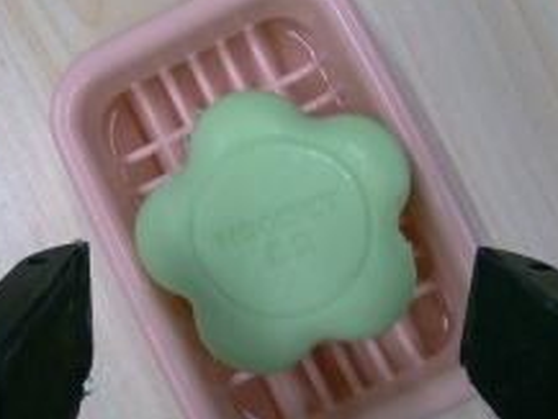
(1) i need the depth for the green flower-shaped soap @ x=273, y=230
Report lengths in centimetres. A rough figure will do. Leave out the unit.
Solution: 12
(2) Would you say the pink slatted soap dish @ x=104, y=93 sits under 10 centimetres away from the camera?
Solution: No.
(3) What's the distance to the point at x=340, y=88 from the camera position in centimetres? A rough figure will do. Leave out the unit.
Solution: 15
